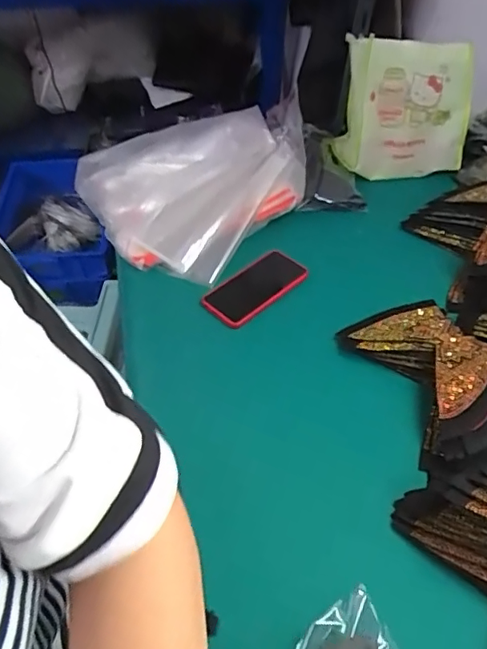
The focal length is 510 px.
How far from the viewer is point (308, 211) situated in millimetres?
918

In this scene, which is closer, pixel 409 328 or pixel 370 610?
pixel 370 610

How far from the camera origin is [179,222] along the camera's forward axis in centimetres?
87.7

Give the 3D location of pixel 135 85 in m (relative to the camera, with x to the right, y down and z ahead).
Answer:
(-0.461, -1.024, 2.172)

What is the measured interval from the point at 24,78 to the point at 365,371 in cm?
203.1

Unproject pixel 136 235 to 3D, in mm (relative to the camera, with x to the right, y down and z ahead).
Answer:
(-181, -149, 856)

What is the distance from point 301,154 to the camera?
920 millimetres

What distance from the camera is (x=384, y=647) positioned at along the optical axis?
18.30 inches

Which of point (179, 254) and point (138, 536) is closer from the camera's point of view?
point (138, 536)

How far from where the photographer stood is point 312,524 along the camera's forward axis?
0.59 m

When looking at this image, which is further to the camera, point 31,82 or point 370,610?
point 31,82

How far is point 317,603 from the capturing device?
0.52 meters

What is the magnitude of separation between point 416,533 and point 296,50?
196.2 cm

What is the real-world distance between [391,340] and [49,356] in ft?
1.74

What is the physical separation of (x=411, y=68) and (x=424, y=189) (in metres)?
0.22

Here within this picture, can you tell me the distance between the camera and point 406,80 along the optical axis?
91.2 cm

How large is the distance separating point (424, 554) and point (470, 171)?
72.2 centimetres

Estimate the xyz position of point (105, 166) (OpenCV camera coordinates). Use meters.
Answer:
(-0.250, -0.286, 0.916)

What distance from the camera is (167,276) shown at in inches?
31.99

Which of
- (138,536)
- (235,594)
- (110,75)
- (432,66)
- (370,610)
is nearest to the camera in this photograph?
(138,536)

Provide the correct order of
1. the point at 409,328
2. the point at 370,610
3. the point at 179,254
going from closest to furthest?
the point at 370,610, the point at 409,328, the point at 179,254

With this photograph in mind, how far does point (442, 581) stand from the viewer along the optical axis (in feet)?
1.66

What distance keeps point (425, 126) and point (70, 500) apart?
0.97 metres
